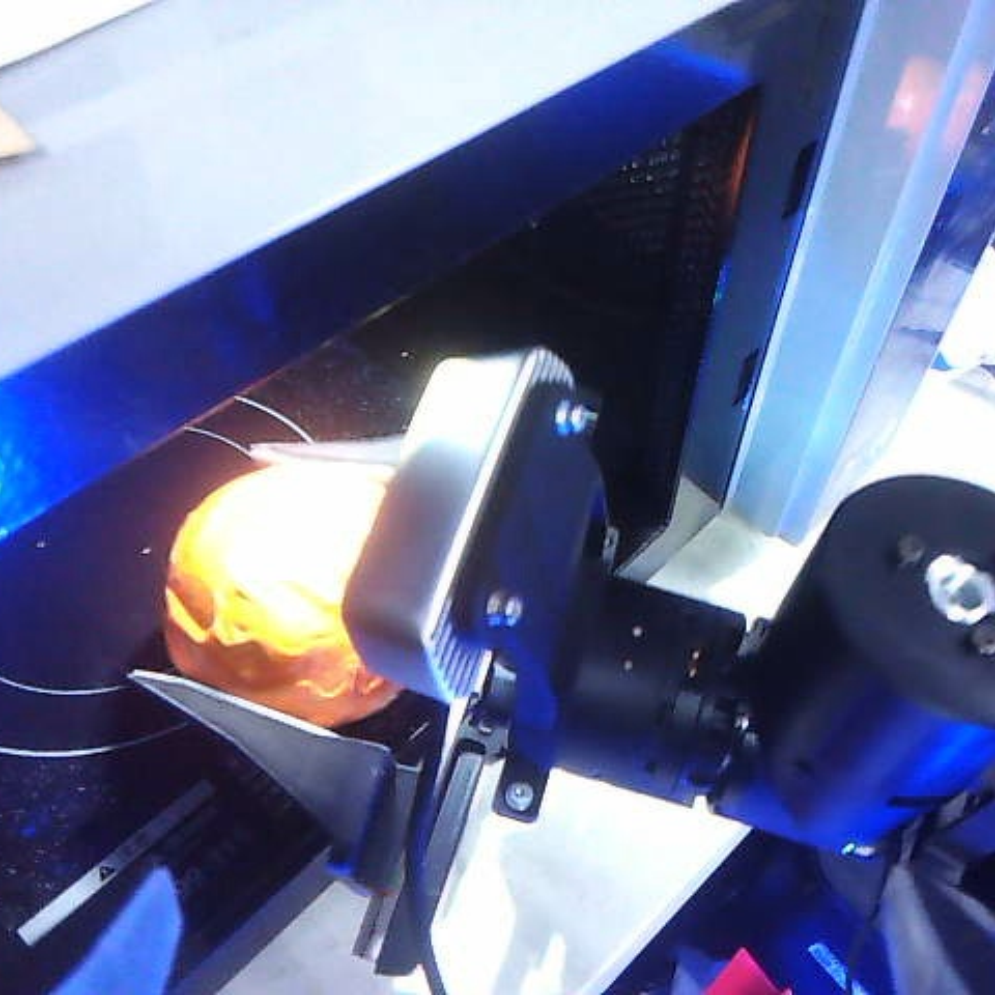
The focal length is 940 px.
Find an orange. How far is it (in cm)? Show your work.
Pixel: (249, 591)
Opposite edges: (272, 460), (284, 711)
Size in the image = √((284 - 272)² + (711 - 460)²) = 251 px
True size ≈ 7.0 cm
Distance from the camera = focal length × true size / size in the image = 940 × 7.0 / 251 = 26.2 cm
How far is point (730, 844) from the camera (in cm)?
35.6
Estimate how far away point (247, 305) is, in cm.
12.8
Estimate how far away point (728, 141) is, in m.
0.234
